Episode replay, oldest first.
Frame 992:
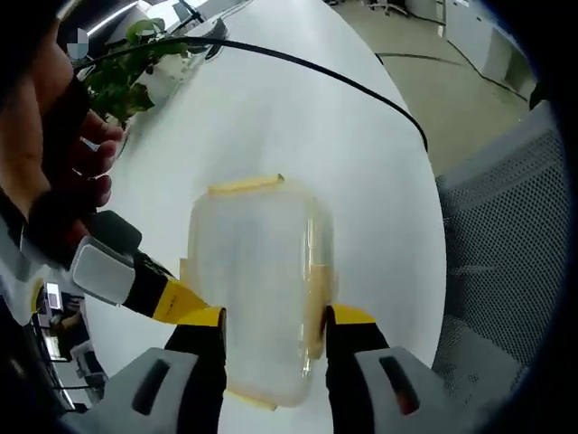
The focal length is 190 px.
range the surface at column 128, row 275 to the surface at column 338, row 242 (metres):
0.17
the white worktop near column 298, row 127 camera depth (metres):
0.23
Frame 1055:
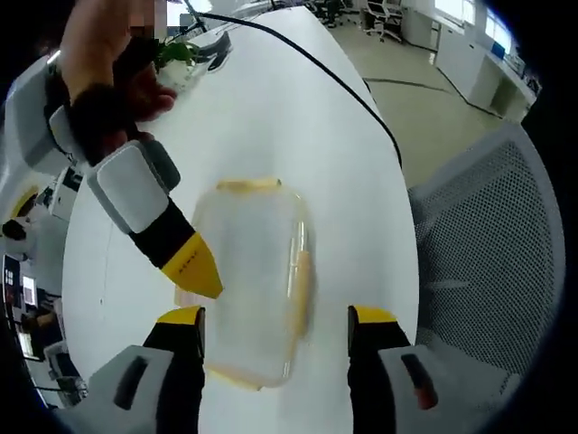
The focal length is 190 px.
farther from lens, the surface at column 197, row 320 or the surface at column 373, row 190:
surface at column 373, row 190
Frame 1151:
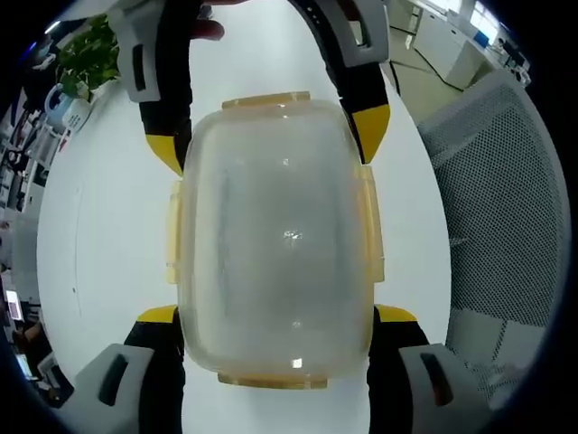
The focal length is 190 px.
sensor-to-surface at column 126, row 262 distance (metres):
0.18
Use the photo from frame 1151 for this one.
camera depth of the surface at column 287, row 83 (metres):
0.21
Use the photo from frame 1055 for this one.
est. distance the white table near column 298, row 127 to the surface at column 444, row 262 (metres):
0.28
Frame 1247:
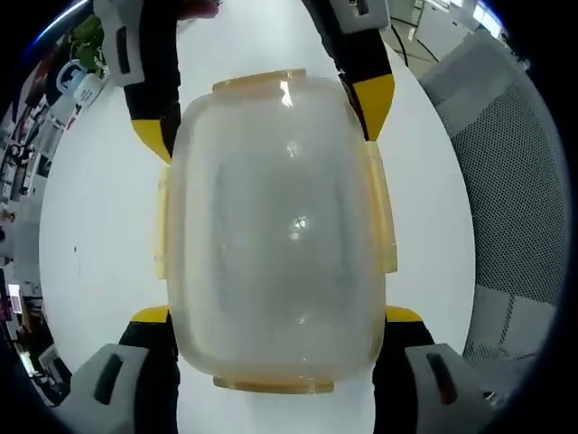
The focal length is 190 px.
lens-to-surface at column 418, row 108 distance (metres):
0.16
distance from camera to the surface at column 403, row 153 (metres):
0.15
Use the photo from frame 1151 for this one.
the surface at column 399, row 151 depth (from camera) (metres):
0.17
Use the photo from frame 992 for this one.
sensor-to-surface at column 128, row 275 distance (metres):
0.06
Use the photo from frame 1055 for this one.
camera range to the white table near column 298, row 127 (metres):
0.27
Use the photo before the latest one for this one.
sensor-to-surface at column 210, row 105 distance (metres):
0.21
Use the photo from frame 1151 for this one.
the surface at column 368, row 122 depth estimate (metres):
0.08
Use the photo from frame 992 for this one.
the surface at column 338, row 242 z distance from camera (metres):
0.18
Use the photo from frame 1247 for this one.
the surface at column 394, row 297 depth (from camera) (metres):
0.13
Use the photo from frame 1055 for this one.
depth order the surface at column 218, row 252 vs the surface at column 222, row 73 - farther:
surface at column 222, row 73
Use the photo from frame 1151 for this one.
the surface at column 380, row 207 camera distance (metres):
0.16
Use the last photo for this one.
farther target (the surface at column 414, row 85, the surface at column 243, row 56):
surface at column 243, row 56
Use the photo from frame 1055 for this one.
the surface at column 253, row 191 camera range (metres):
0.25
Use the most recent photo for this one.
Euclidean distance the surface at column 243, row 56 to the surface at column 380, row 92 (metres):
0.25
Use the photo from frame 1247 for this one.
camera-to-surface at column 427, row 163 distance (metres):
0.15
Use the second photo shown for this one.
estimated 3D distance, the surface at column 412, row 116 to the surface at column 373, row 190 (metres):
1.49
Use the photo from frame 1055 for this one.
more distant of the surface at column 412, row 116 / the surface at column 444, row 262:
surface at column 412, row 116
